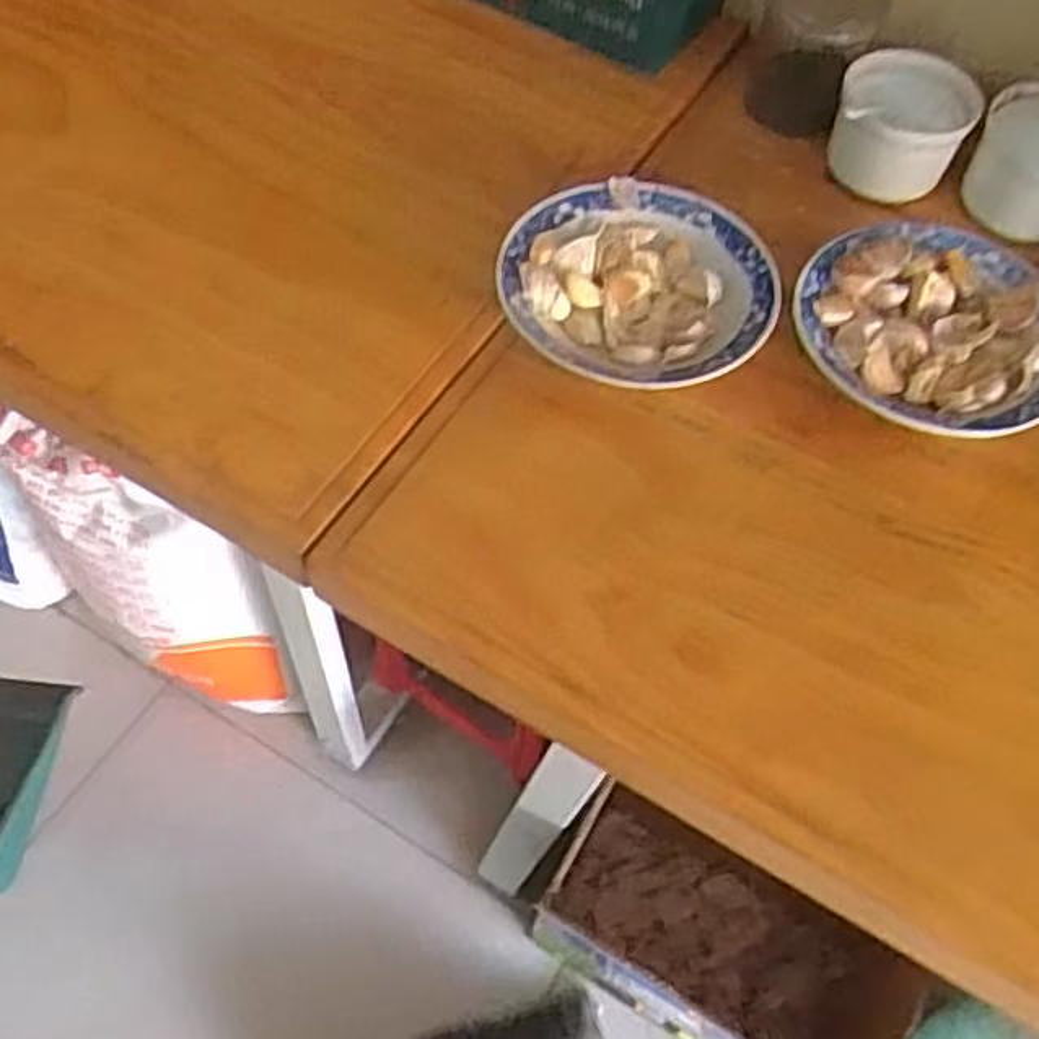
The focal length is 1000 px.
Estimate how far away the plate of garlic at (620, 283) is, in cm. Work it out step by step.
Edges: (494, 283), (781, 283)
Physical size: about 18.4 cm
Size in the image = 781 - 494 = 287 px
Depth = focal length * physical size / size in the image = 1000 * 18.4 / 287 = 64.1 cm
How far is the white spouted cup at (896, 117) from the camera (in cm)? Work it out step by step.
Edges: (834, 118), (981, 118)
Physical size: about 10.9 cm
Size in the image = 981 - 834 = 147 px
Depth = focal length * physical size / size in the image = 1000 * 10.9 / 147 = 74.1 cm
